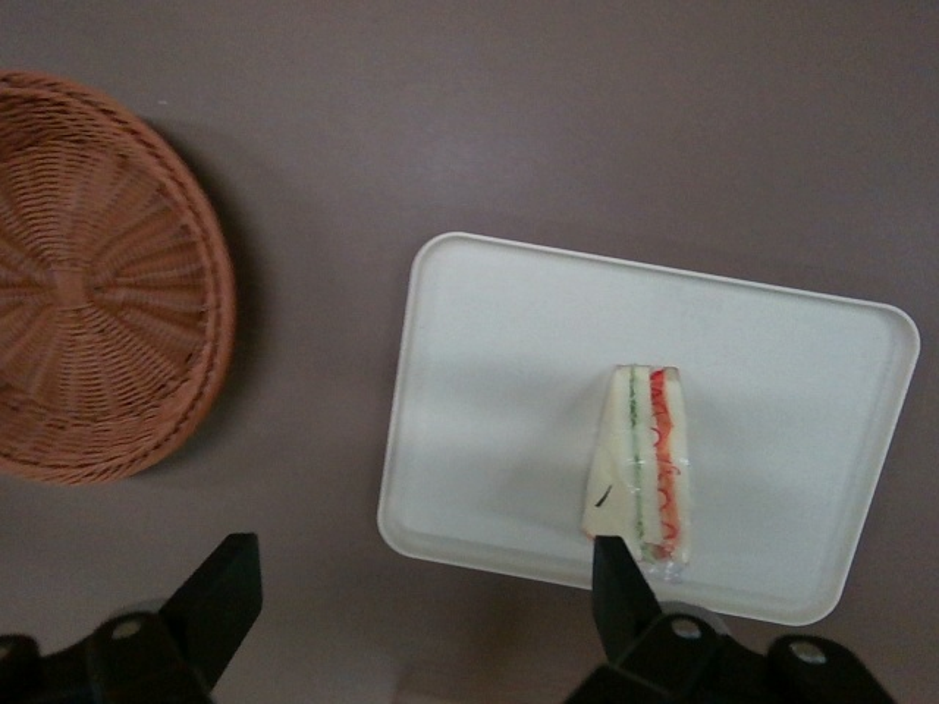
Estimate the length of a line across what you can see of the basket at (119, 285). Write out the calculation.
Real size ~ 26.4 cm
Edges: (117, 106), (117, 478)
Apparent size = 478 - 106 = 372 px
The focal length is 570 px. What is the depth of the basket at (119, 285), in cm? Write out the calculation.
Distance = focal length * real size / apparent size = 570 * 26.4 / 372 = 40.5 cm
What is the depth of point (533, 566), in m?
0.472
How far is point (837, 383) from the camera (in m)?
0.431
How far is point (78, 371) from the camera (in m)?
0.455
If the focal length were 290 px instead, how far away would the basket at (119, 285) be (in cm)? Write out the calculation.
Distance = focal length * real size / apparent size = 290 * 26.4 / 372 = 20.6 cm
